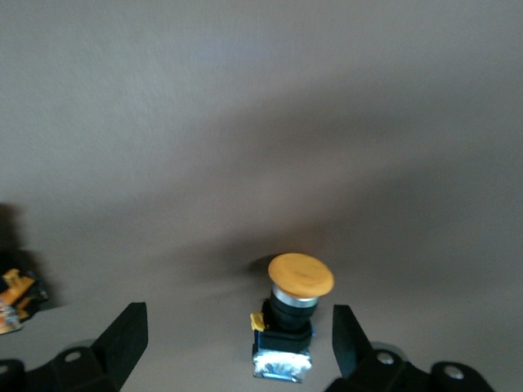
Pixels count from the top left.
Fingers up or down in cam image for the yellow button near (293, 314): down
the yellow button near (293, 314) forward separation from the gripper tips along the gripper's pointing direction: 22mm
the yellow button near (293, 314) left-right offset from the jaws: right 29mm
